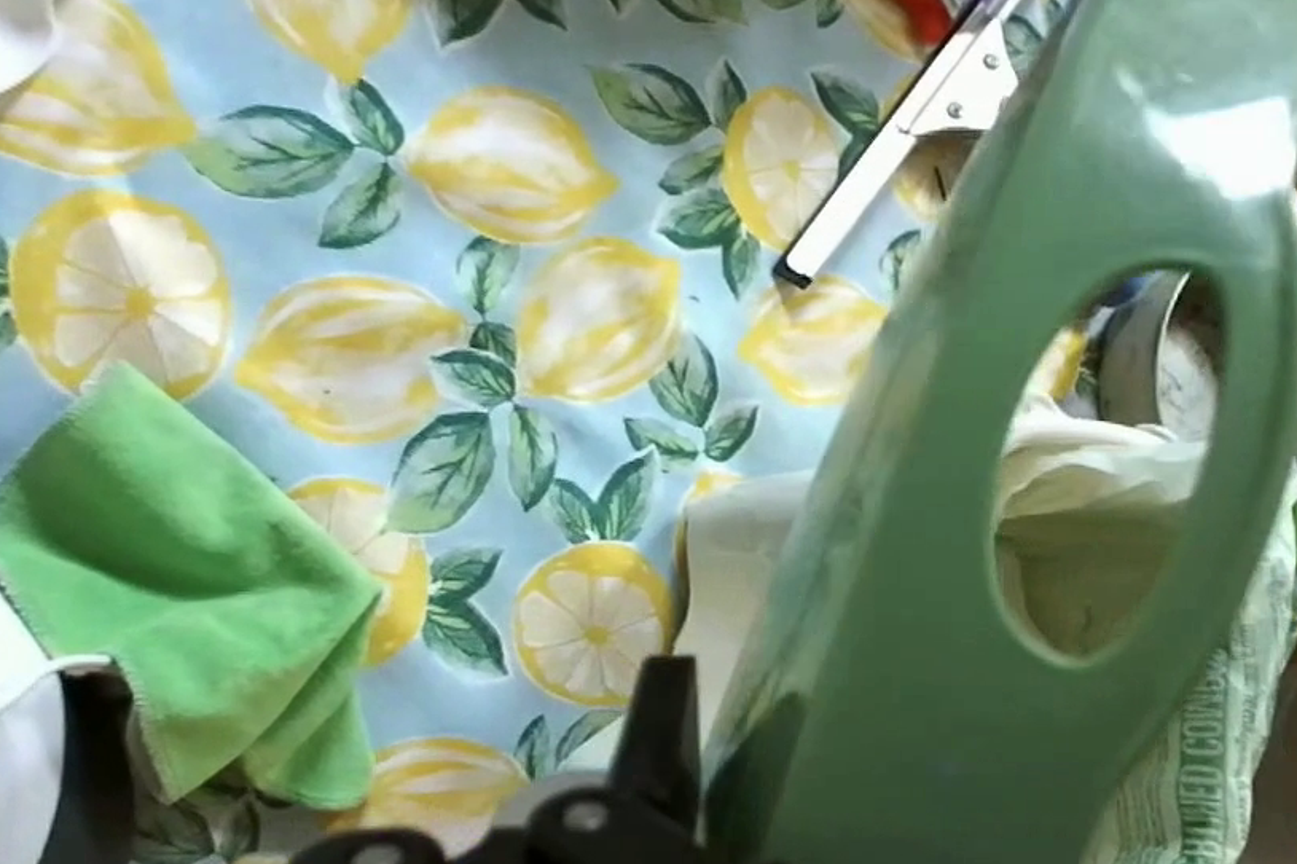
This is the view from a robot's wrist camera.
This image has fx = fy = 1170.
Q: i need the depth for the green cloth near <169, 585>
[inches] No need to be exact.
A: The camera is separated from the green cloth near <169, 585> by 16 in.
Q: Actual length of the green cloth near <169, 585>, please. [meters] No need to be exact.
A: Measured along its longest side, the green cloth near <169, 585> is about 0.17 m.
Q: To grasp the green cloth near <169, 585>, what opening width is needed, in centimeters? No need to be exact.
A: To grasp the green cloth near <169, 585>, the gripper must open about 9 cm.
